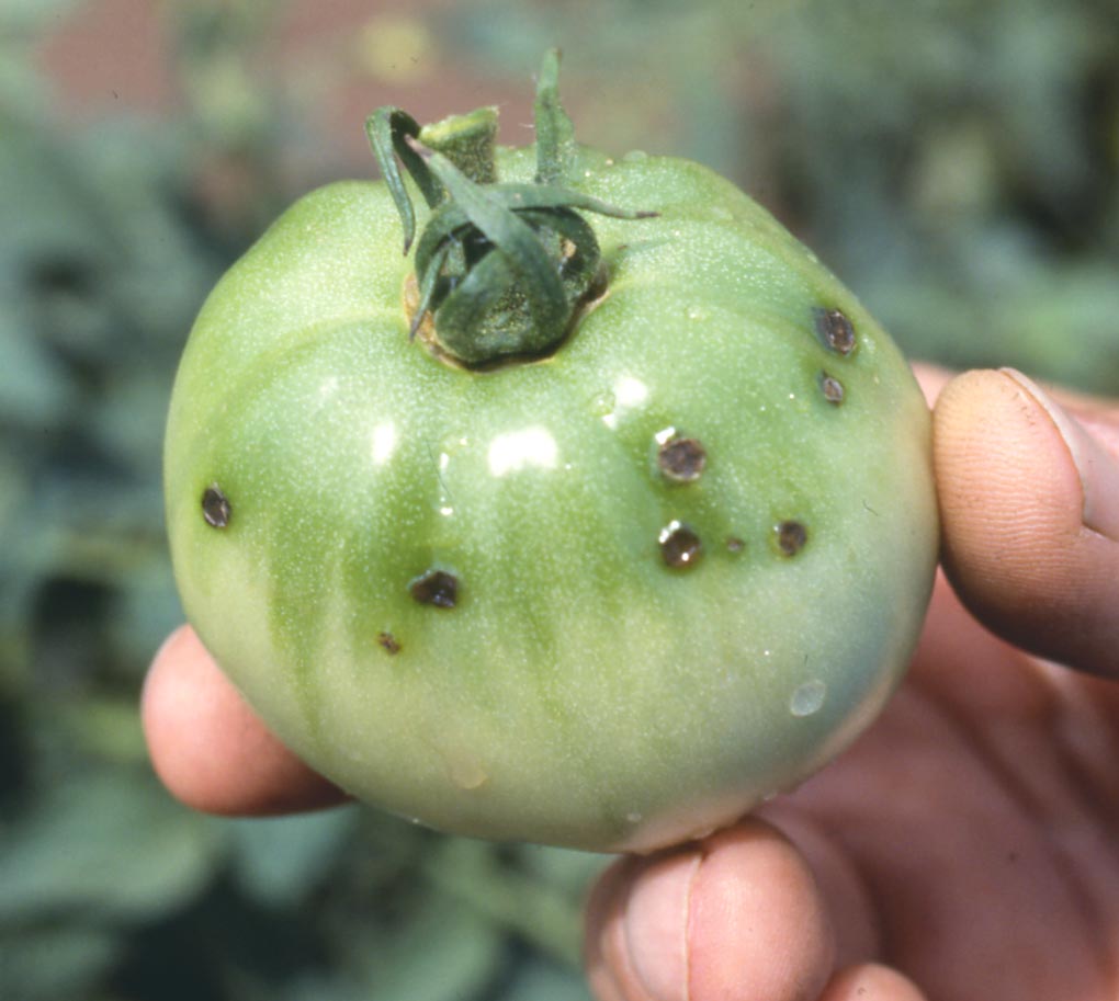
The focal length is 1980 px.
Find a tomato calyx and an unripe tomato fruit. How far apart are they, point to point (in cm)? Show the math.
Tomato calyx: at (494, 230), depth ≈ 16.4 cm
Unripe tomato fruit: at (552, 515), depth ≈ 16.6 cm
Difference across the image ≈ 2.4 cm
Depth difference = 16.6 − 16.4 = 0.2 cm
Distance = √(difference across the image² + depth difference²) = √(2.4² + 0.2²) = 2.4 cm
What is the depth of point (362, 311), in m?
0.18
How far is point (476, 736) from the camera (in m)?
0.17
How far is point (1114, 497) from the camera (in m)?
0.20
